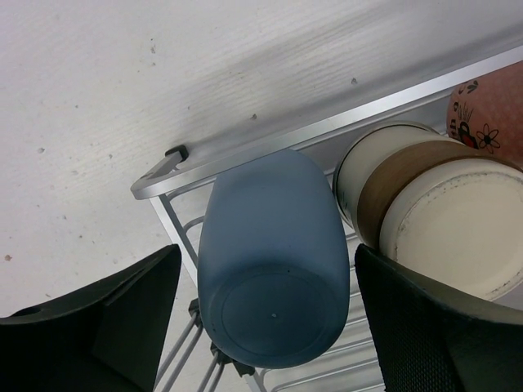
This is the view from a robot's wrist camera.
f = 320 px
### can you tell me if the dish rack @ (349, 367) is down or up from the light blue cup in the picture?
down

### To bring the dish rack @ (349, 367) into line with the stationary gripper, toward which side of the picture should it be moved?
left

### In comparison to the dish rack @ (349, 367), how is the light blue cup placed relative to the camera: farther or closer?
closer

